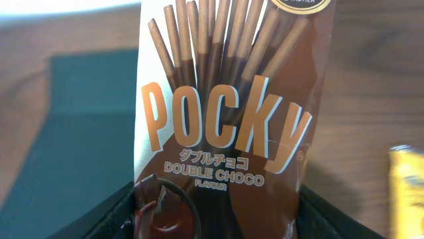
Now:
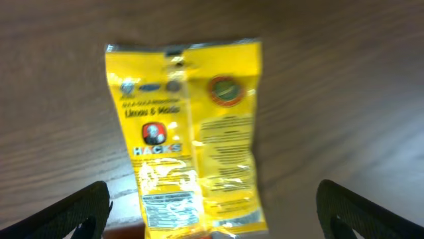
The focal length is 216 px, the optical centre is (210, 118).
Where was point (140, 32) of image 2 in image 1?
[411, 138]
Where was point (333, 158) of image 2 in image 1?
out of view
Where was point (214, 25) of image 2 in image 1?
out of view
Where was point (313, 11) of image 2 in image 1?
out of view
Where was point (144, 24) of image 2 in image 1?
[416, 133]
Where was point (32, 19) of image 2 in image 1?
[329, 115]
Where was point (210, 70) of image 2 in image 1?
out of view
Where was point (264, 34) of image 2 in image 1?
out of view
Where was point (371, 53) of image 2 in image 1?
out of view
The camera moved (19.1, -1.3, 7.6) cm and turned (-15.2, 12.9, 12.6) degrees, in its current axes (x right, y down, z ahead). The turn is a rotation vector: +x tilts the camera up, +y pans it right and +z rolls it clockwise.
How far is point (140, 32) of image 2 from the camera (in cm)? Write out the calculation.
In image 1: (411, 138)
Lens distortion: small
With the camera's turn undone = (411, 138) rotated by (15.2, -12.9, -12.6) degrees = (334, 48)
Parallax in x = 334 - 140 = 194 px
Pixels from centre = 334 - 210 = 124 px
Depth = (focal length * move right - pixels from centre * move ahead) / parallax = (216 * 19.1 - 124 * 7.6) / 194 = (4125.6 - 942.4) / 194 = 3183.2 / 194 = 16.4 cm
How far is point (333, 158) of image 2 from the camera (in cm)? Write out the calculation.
In image 1: out of view, so can't triangulate
Estimated depth: about 20.1 cm
